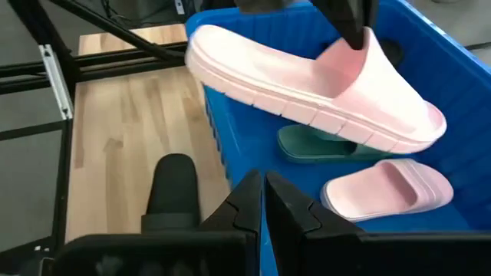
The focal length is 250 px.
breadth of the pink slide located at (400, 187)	3.8 inches
